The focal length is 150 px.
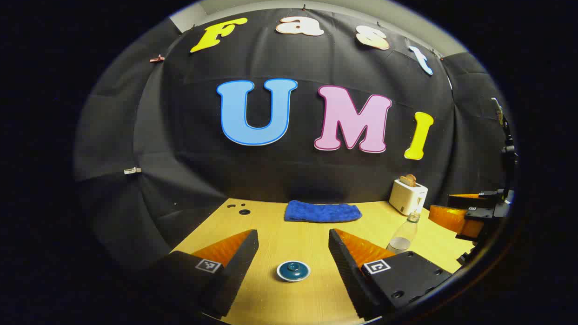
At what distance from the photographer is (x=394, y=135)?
57.0 cm

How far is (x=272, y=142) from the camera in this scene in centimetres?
60.3

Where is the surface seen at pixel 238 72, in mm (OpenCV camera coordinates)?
(-217, -437, 491)

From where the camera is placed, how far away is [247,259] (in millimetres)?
103

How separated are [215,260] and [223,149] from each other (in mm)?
600

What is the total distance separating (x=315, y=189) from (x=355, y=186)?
202 mm

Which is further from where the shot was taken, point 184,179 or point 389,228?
point 184,179

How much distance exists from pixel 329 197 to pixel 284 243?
36.3 centimetres

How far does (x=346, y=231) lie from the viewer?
0.48 meters

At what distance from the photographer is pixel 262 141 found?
0.59 meters

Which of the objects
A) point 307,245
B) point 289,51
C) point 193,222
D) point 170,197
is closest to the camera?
point 307,245

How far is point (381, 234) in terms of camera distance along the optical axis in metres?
0.42

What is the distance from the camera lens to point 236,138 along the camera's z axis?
1.907 feet

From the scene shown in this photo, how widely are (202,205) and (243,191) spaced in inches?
10.79

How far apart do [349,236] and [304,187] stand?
564mm

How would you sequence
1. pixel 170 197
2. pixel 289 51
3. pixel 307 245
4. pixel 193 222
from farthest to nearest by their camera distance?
1. pixel 193 222
2. pixel 170 197
3. pixel 289 51
4. pixel 307 245

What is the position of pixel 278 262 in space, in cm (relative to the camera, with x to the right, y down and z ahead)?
(-3.1, 33.0, 33.3)

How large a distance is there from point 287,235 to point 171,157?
0.69 m

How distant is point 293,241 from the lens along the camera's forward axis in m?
0.44

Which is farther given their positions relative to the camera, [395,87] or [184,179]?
[184,179]

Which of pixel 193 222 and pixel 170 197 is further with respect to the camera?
pixel 193 222

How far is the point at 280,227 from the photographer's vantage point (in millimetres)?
528

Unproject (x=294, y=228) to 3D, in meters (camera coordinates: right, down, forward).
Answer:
(0.019, 0.293, 0.524)
